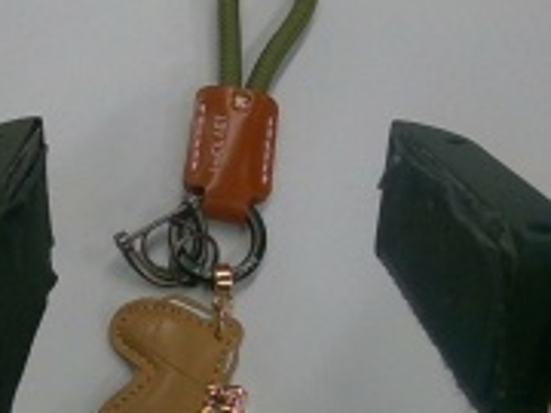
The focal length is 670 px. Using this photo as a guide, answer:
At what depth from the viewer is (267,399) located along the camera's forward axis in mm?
184

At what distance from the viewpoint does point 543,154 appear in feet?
0.77

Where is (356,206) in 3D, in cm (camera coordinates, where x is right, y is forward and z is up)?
(2.4, 21.0, 0.0)

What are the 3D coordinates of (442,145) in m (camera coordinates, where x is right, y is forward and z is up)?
(0.025, 0.106, 0.009)

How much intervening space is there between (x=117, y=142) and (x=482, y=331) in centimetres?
13.4

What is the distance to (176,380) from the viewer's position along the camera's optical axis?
172 millimetres

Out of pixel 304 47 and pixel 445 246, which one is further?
pixel 304 47

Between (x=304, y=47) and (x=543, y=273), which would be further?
(x=304, y=47)

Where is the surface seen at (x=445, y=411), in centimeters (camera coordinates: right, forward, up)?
(4.6, 19.7, -5.7)

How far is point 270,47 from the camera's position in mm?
210

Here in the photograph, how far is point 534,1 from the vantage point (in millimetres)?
255

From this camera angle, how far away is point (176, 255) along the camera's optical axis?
186mm

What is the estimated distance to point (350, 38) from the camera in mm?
229

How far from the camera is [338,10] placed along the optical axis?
23.2 cm

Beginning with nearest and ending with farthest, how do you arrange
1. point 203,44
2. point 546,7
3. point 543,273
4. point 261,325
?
point 543,273
point 261,325
point 203,44
point 546,7

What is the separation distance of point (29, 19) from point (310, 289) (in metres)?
0.12

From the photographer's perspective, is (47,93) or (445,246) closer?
(445,246)

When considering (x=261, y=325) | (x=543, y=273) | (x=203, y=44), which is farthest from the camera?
(x=203, y=44)

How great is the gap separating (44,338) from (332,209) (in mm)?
92

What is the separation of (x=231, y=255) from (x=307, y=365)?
0.122ft

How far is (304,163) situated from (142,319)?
0.07 m

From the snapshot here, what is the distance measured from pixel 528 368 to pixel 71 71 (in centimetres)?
15.8

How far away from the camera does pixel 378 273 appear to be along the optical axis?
0.20 metres
